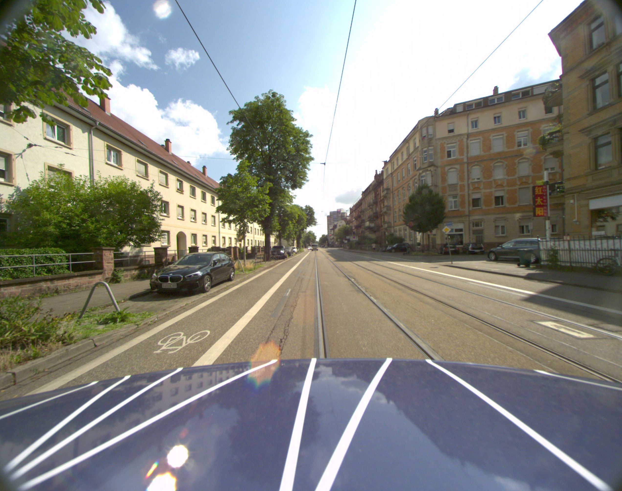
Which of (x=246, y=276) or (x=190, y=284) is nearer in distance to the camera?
(x=190, y=284)

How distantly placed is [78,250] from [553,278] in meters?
21.6

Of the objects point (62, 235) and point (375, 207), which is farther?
point (375, 207)

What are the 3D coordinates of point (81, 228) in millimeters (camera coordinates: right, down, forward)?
(-12097, -871, 11974)

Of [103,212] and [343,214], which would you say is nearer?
[103,212]

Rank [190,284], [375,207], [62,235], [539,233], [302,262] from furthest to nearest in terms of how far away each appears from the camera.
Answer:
[375,207]
[539,233]
[302,262]
[62,235]
[190,284]

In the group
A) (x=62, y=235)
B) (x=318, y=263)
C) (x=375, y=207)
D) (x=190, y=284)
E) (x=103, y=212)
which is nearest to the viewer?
(x=190, y=284)

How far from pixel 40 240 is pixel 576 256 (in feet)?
79.1

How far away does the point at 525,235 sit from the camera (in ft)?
94.8

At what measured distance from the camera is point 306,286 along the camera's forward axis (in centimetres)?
920

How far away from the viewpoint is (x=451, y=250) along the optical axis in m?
26.9

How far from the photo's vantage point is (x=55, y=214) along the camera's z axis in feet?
35.0

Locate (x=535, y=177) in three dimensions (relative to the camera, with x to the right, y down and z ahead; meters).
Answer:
(29.10, -8.74, 28.44)

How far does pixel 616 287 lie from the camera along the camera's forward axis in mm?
6830

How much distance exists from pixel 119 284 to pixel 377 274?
39.5 feet

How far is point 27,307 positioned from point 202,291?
4729mm

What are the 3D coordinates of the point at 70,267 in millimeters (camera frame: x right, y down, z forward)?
(-8918, 822, 8437)

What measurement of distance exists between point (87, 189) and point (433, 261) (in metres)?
25.0

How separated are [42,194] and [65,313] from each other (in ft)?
37.7

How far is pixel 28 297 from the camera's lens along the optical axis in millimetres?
6949

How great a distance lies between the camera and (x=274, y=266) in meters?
18.9

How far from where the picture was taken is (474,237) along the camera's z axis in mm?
31281

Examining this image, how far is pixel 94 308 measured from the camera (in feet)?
21.1
